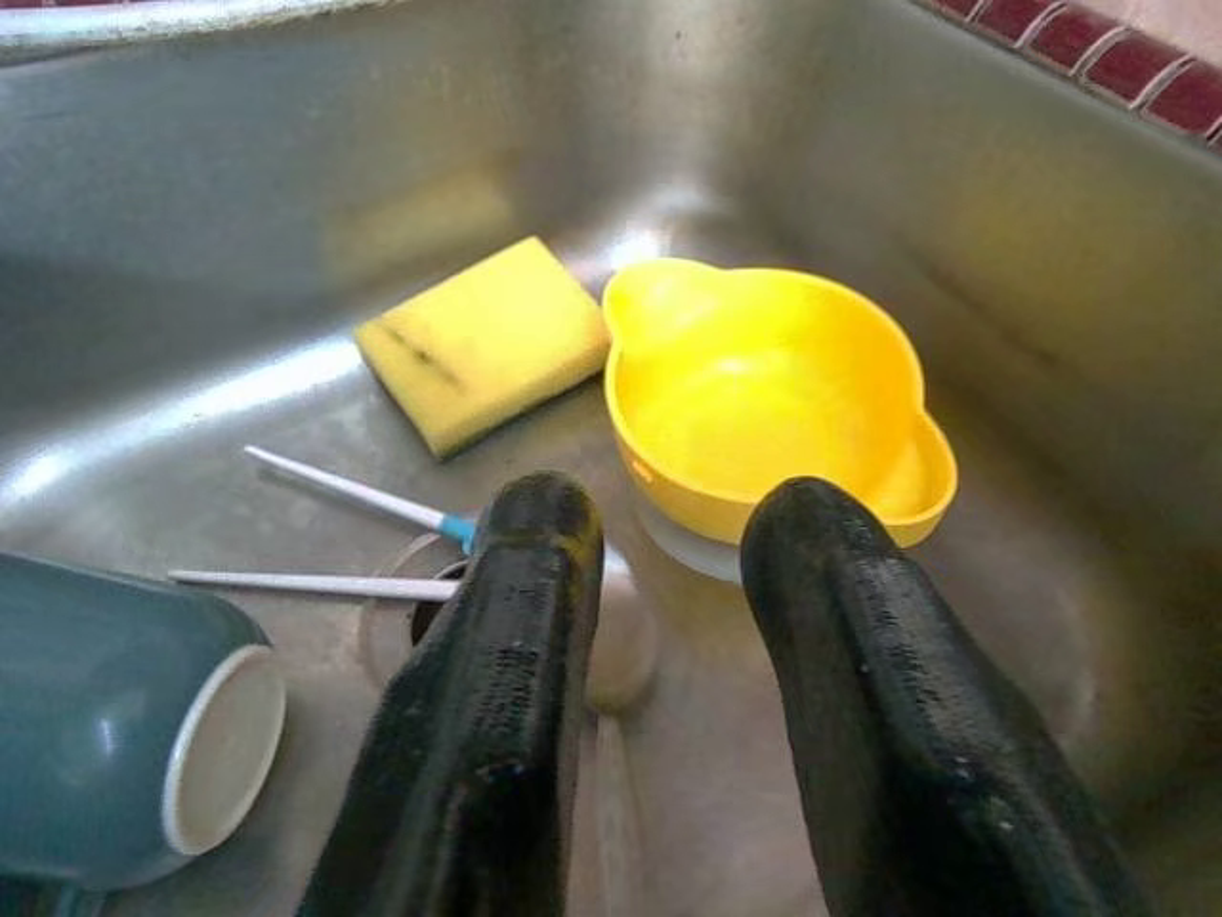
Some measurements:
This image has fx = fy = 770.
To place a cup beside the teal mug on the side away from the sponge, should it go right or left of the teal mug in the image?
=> left
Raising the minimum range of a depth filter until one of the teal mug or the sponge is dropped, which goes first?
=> the teal mug
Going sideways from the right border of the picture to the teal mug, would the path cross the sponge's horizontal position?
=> yes
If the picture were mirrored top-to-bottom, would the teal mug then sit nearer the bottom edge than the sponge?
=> no
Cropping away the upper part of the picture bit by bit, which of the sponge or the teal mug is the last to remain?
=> the teal mug
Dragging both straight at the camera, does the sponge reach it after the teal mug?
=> yes
